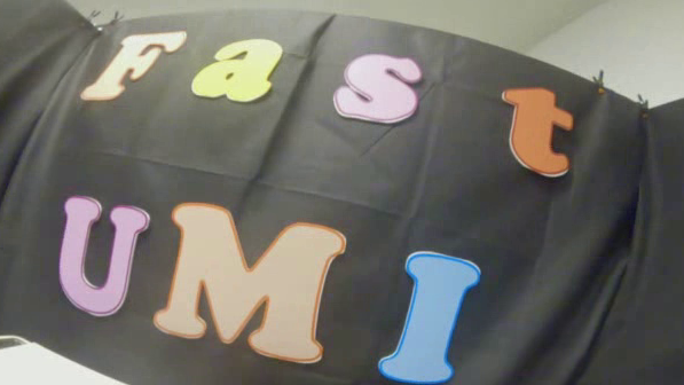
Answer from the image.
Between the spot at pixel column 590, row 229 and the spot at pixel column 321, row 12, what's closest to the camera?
spot at pixel column 590, row 229
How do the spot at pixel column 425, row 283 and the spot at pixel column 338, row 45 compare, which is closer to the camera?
spot at pixel column 425, row 283
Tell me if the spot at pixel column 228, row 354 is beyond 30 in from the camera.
nope
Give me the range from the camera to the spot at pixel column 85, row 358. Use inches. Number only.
23.5
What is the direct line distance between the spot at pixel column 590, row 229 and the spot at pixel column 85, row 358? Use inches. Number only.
46.4
